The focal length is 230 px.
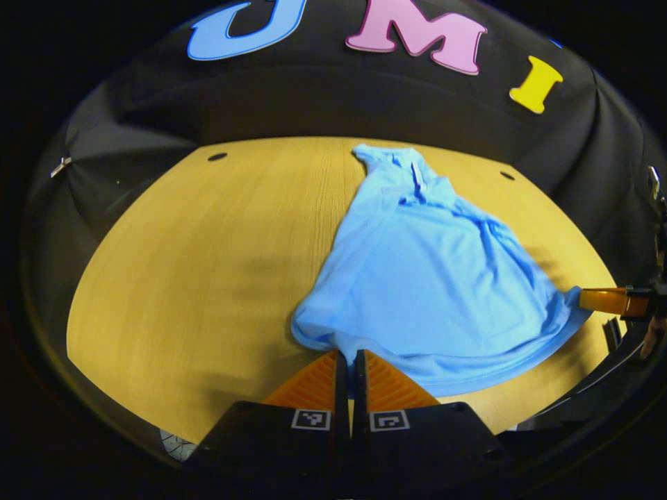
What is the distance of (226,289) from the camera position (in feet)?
0.665

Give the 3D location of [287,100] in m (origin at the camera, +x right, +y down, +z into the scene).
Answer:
(-0.126, -0.423, 0.429)

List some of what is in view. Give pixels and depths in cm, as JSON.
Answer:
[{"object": "blue shirt", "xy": [438, 278], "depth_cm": 20.7}]

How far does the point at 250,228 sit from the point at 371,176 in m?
0.207

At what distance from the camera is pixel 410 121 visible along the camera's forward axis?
48.6 centimetres

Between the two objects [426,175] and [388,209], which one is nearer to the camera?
[388,209]

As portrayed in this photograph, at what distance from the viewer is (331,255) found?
22.6 cm

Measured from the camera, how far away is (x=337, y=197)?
32.2 cm

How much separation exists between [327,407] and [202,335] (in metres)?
0.149

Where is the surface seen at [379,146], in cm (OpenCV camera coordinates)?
(11.4, -31.4, 52.3)

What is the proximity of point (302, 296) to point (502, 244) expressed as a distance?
0.259 metres

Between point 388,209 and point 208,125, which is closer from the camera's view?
point 388,209

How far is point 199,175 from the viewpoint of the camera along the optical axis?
0.389 meters

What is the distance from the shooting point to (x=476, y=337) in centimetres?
15.9

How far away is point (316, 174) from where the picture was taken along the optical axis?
1.234 ft

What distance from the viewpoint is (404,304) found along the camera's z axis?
18.8 cm

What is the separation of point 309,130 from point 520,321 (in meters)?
0.645

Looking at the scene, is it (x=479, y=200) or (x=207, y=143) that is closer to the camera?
(x=479, y=200)
